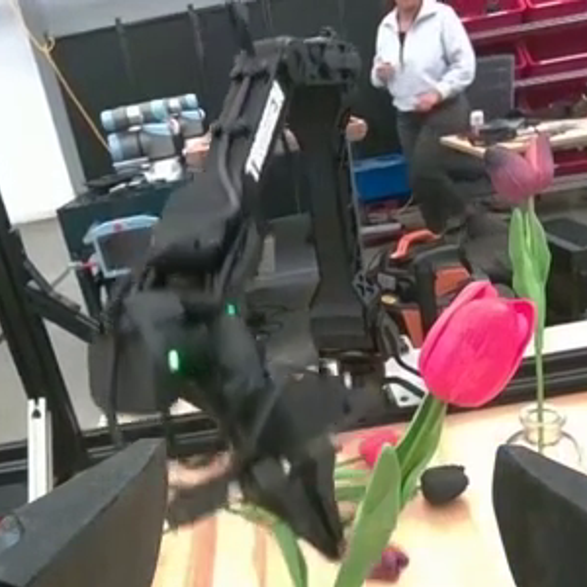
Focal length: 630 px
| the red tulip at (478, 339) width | 0.033m. |
